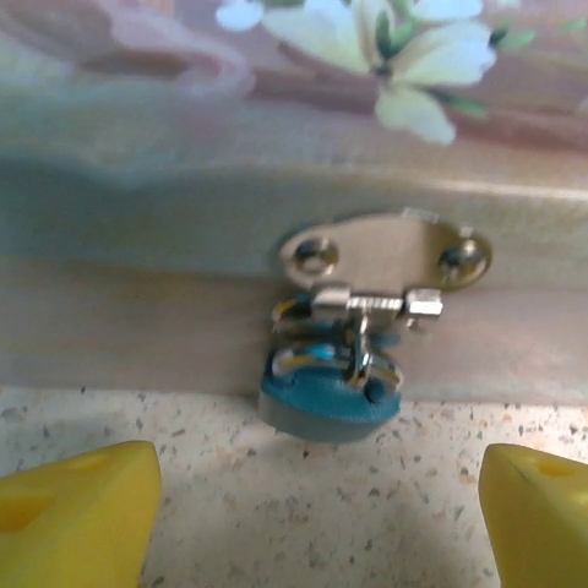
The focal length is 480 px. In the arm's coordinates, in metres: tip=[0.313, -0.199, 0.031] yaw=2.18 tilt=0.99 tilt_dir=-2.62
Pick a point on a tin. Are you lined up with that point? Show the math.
Tin: at (105, 147)
Where the gripper would land if it went straight down: (307, 483)
Error right in the picture ≈ -0.027 m
Error up in the picture ≈ 0.017 m
Picture right, in the arm's axes = (cos(yaw), sin(yaw)) = (cos(2.18), sin(2.18)) = (-0.572, 0.820)
Picture up, in the arm's axes = (-sin(yaw), cos(yaw)) = (-0.820, -0.572)
Move = error right × picture right + error up × picture up = -0.027 × (-0.572, 0.820) + 0.017 × (-0.820, -0.572) = (0.002, -0.032) m
Target = tip + move = (0.313, -0.199) + (0.002, -0.032) = (0.315, -0.231) m
Distance to move = √(0.002² + (-0.032)²) = 0.032 m
Lined up (within 0.02 m)? 0.032 ≥ 0.02, so no
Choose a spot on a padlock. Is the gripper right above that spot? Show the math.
Padlock: at (328, 392)
Where the gripper would land if it went straight down: (307, 483)
Error right in the picture ≈ 0.000 m
Error up in the picture ≈ 0.009 m
Picture right, in the arm's axes = (cos(yaw), sin(yaw)) = (cos(2.18), sin(2.18)) = (-0.572, 0.820)
Picture up, in the arm's axes = (-sin(yaw), cos(yaw)) = (-0.820, -0.572)
Move = error right × picture right + error up × picture up = 0.000 × (-0.572, 0.820) + 0.009 × (-0.820, -0.572) = (-0.007, -0.005) m
Target = tip + move = (0.313, -0.199) + (-0.007, -0.005) = (0.306, -0.204) m
Distance to move = √((-0.007)² + (-0.005)²) = 0.009 m
Lined up (within 0.02 m)? 0.009 < 0.02, so yes
